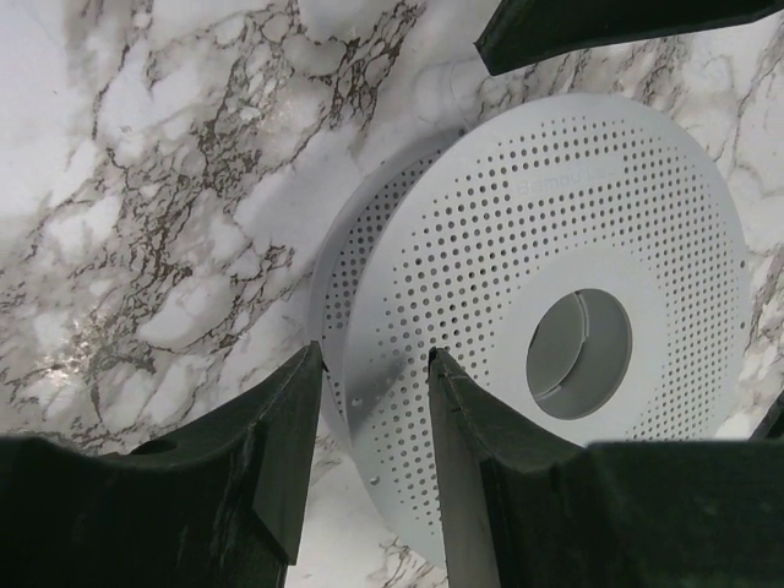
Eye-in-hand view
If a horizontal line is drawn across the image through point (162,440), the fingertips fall above it.
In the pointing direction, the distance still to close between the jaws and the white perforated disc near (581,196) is 6cm.
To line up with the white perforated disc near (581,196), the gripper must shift right.
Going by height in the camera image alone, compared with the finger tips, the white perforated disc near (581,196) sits higher.
